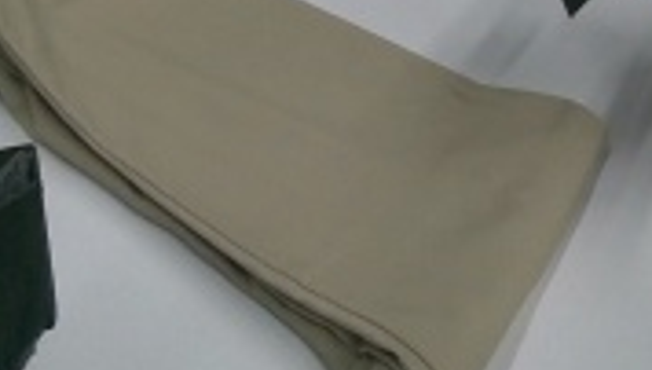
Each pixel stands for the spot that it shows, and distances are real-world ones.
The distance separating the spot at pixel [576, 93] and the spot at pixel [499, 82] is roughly 0.041 m.
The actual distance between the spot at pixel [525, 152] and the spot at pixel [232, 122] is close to 0.133 m.
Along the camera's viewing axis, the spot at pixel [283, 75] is 0.374 m out.
